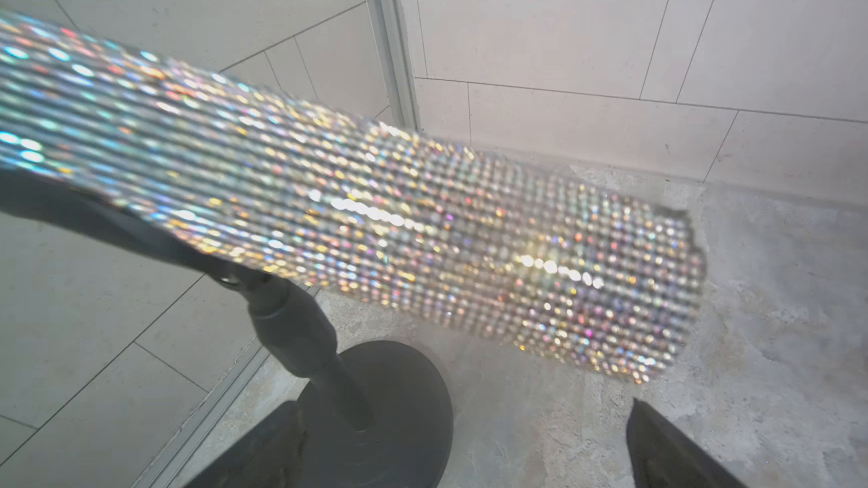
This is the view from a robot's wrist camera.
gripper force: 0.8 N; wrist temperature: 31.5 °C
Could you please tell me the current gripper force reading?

The gripper force reading is 0.8 N.

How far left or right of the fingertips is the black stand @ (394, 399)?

2 inches left

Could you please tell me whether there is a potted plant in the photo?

No, there is no potted plant in the photo.

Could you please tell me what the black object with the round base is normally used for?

Holding something up.

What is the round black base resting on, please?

The round black base is resting on the grey floor.

